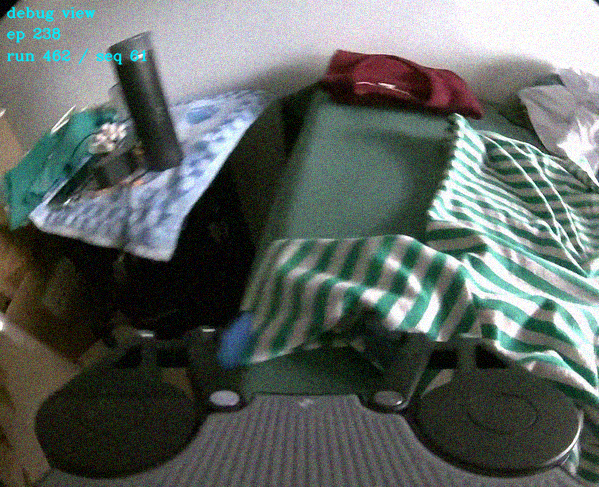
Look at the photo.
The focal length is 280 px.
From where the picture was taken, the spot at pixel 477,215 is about 0.249 m away.
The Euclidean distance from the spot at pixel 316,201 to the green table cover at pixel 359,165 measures 0.083 m.
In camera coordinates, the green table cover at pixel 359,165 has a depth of 0.308 m.
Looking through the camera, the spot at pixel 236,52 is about 0.510 m away.
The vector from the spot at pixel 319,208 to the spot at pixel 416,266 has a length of 0.118 m.
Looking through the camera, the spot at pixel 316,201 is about 0.269 m away.
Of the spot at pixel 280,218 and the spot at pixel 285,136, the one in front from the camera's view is the spot at pixel 280,218.
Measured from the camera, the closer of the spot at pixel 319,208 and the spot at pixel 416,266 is the spot at pixel 416,266.
